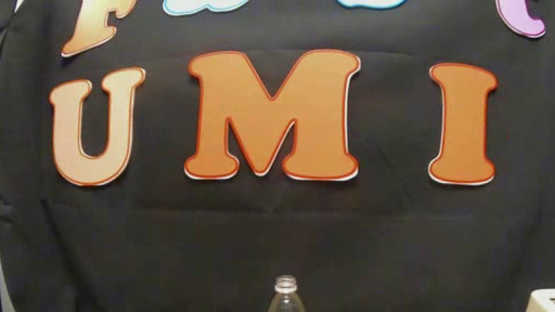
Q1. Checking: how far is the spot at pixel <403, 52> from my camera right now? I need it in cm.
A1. I'd say 67 centimeters.

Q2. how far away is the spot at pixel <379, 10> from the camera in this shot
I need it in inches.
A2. Approximately 27 inches.

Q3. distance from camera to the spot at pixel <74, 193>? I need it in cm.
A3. The spot at pixel <74, 193> sits about 69 centimeters away.

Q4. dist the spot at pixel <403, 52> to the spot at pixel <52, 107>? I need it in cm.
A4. 81 centimeters

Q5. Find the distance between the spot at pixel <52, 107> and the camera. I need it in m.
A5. It's 0.72 meters away.

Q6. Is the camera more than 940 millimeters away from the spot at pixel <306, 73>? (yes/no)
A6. No

